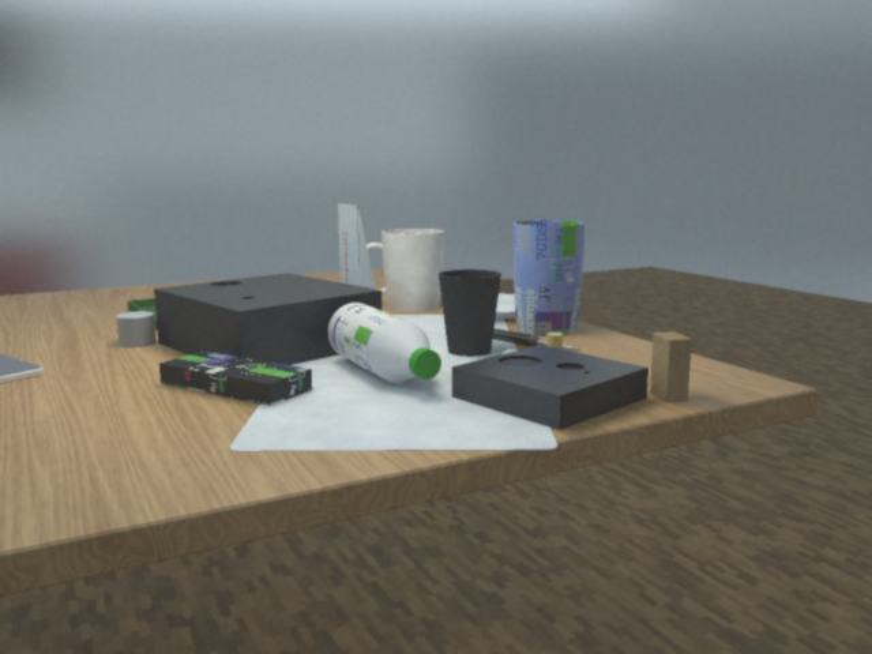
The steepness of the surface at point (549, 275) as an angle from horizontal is 88°.
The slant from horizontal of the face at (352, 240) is 90°.
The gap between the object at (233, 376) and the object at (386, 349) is 60 mm.
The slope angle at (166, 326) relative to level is 90°.
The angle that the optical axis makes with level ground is 12°.
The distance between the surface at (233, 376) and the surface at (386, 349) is 153 mm.
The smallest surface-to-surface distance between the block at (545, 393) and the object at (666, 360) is 12 mm.
